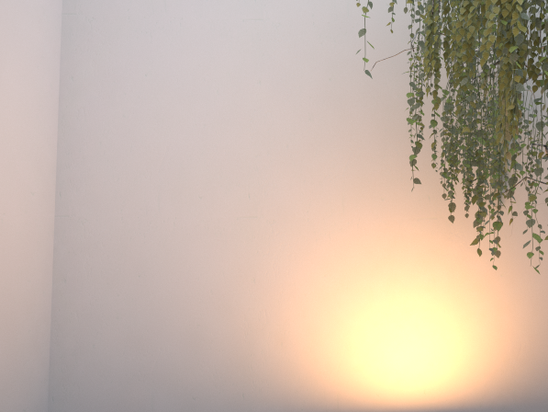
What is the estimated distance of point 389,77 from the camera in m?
3.53

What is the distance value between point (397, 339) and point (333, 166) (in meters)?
0.83

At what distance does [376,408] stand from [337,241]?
770 millimetres

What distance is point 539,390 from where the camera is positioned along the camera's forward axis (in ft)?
10.9

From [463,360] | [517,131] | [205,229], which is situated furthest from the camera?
[205,229]

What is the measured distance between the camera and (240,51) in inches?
145

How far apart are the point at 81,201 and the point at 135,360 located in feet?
2.40

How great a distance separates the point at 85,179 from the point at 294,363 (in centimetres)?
121

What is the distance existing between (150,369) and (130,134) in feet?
3.36

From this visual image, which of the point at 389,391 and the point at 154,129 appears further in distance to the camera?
the point at 154,129

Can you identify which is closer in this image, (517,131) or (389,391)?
(517,131)

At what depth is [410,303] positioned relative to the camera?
3455 millimetres

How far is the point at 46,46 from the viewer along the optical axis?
3721 millimetres

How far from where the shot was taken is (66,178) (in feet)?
12.5

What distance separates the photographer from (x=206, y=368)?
11.9 ft

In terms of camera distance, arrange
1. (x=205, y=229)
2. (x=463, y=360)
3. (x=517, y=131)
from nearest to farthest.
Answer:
1. (x=517, y=131)
2. (x=463, y=360)
3. (x=205, y=229)

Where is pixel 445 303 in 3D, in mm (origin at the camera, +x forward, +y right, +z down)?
(3420, 751, 440)

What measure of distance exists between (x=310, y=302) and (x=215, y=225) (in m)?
0.54

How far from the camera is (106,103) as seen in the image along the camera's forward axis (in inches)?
149

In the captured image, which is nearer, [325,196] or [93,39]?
[325,196]

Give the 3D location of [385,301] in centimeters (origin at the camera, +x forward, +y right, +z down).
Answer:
(348, 49, 43)

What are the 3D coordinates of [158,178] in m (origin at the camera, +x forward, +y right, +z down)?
(3.72, -0.47, -0.12)

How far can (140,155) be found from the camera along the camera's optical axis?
12.3ft
